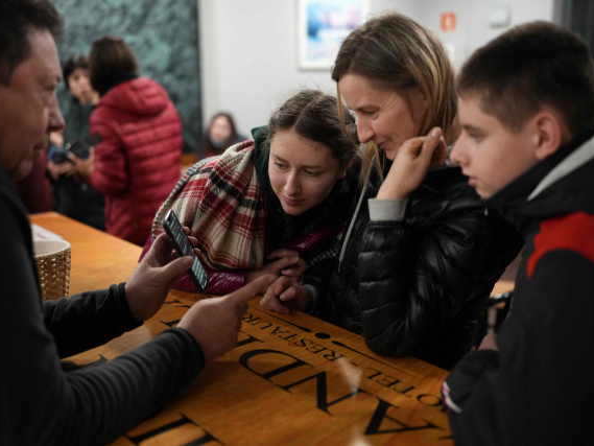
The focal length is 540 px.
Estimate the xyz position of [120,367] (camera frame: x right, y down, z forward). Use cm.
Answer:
(-28, 23, 84)

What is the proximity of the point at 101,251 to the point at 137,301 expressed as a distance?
82 cm

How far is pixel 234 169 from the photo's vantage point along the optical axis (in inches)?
60.1

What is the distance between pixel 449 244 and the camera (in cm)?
107

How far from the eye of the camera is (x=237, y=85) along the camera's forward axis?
4.83 meters

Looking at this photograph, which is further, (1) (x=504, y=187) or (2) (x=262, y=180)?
(2) (x=262, y=180)

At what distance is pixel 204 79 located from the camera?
474 cm

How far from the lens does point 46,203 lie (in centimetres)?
290

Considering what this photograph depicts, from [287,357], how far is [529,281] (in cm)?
51

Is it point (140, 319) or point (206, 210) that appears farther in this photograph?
point (206, 210)

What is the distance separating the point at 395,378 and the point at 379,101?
1.93ft

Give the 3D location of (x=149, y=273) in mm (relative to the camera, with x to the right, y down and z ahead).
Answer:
(-322, 109, 1164)

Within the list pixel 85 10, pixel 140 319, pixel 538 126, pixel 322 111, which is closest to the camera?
pixel 538 126

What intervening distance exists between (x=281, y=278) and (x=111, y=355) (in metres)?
0.43

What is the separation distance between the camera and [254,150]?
1.56 m

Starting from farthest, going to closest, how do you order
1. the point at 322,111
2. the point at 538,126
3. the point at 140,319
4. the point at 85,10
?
the point at 85,10
the point at 322,111
the point at 140,319
the point at 538,126

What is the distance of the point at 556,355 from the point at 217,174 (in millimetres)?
1032

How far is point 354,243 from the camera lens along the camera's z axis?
1364 mm

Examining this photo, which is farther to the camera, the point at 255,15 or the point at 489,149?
the point at 255,15

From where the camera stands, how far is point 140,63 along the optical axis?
4342 mm

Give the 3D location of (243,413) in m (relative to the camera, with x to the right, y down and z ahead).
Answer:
(-0.09, 0.31, 0.88)

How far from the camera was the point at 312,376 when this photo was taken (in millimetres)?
992

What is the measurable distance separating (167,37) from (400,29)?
3.67 m
